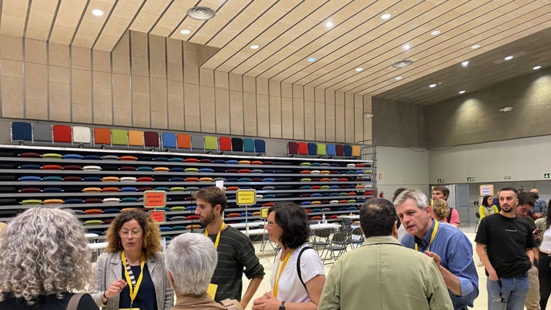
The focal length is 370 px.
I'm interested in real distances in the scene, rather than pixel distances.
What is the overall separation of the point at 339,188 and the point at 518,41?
7350 millimetres

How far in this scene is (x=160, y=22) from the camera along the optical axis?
27.4 ft

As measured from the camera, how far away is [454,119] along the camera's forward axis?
17781 millimetres

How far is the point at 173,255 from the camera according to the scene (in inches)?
66.4

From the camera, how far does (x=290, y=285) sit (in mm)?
2070

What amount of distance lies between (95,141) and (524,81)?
16022mm

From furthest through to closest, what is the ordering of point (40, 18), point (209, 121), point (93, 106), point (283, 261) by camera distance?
point (209, 121) → point (93, 106) → point (40, 18) → point (283, 261)

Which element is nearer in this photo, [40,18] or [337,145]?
[40,18]

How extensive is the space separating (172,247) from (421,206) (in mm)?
1429

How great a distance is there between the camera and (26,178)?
823cm

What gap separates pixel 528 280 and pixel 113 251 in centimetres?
337

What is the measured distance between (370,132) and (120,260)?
14286mm

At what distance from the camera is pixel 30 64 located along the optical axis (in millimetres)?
9016

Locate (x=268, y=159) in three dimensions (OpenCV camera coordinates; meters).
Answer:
(-0.22, 0.15, 12.12)

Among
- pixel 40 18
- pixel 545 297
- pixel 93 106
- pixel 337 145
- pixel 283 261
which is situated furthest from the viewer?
pixel 337 145

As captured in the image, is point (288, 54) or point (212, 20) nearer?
point (212, 20)

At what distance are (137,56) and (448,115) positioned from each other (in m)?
14.5

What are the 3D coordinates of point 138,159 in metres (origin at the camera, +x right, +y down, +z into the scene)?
(-3.62, 0.12, 9.84)

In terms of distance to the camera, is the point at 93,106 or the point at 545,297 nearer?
the point at 545,297

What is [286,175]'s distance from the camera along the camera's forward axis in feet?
39.8

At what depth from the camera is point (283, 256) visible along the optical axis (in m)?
2.20

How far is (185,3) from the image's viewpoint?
7.47 metres

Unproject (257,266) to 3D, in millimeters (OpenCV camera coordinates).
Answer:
(-127, 777, 2596)
